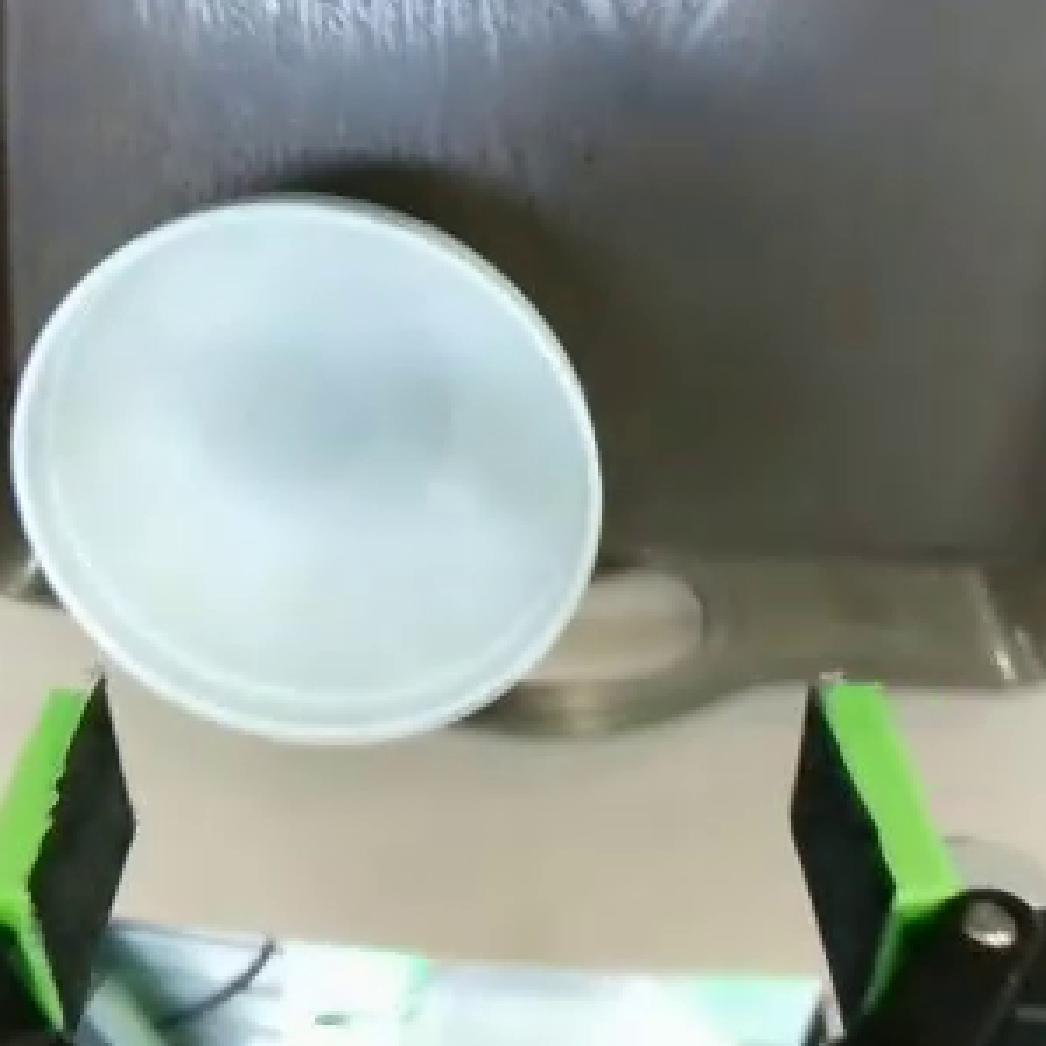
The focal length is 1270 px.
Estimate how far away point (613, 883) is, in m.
0.332
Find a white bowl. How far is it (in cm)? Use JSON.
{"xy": [306, 449], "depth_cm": 27.5}
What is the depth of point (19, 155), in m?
0.274
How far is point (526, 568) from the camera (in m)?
0.256
